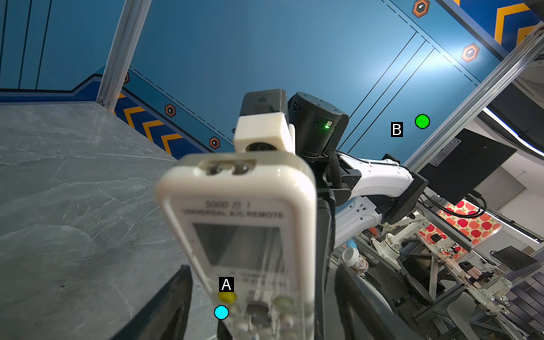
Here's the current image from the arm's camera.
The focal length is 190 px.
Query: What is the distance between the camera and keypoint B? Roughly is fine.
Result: Roughly 25 in.
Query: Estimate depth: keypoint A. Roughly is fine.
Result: It's roughly 4 in from the lens.
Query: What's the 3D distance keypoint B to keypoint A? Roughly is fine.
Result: I'd say 31 in.
